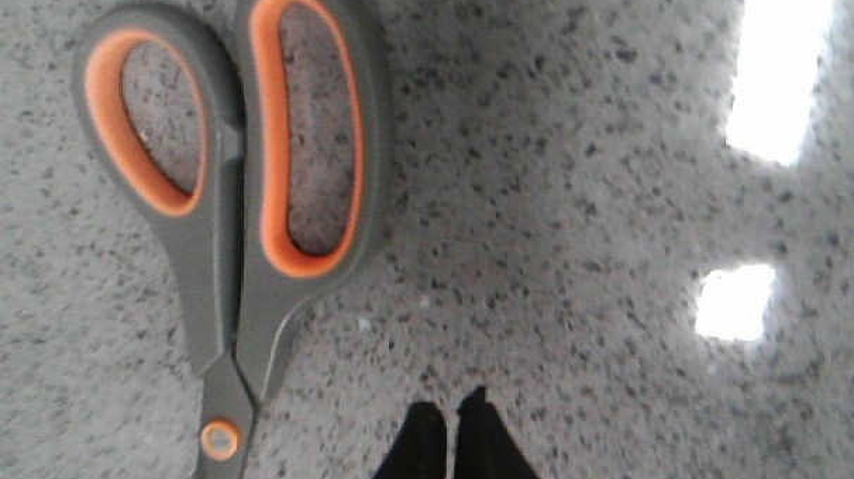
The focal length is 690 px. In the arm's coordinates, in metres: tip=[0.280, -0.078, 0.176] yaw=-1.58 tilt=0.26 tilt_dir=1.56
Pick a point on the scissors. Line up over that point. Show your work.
Scissors: at (245, 278)
Spot straight below the gripper: (509, 316)
Error right in the image ≈ -0.064 m
Error up in the image ≈ 0.004 m
Image right, in the arm's axes = (cos(yaw), sin(yaw)) = (cos(-1.58), sin(-1.58)) = (-0.009, -1.000)
Image up, in the arm's axes = (-sin(yaw), cos(yaw)) = (1.000, -0.009)
Move = error right · image right + error up · image up = -0.064 · (-0.009, -1.000) + 0.004 · (1.000, -0.009) = (0.005, 0.064) m
Goal = tip + move = (0.280, -0.078) + (0.005, 0.064) = (0.285, -0.014) m
Length of the move = √(0.005² + 0.064²) = 0.064 m
Lined up already (within 0.02 m)? 0.064 ≥ 0.02, so no
